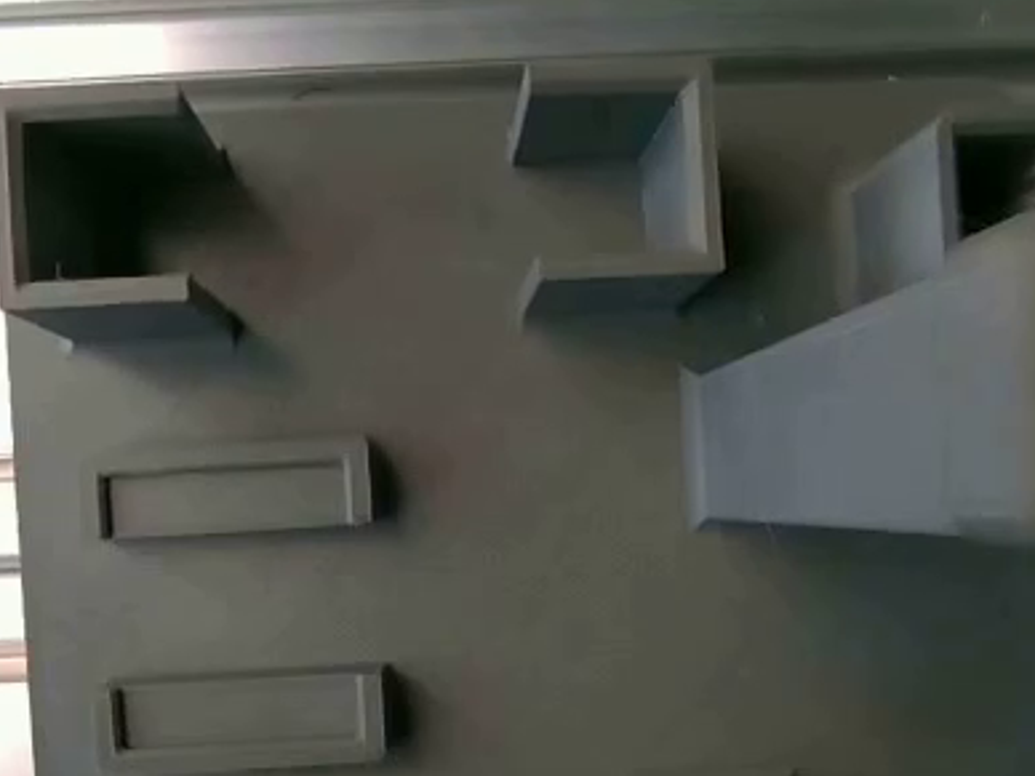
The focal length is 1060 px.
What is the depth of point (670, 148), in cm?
19.6
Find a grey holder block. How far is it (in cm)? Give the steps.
Pixel: (228, 724)
Opposite edges: (102, 730), (384, 714)
Size in the image = √((384 − 102)² + (730 − 714)²) = 282 px
Actual size ≈ 5.6 cm
Distance = focal length × actual size / size in the image = 1060 × 5.6 / 282 = 21.0 cm
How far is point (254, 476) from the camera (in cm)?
21.1
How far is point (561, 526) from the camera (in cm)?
22.2
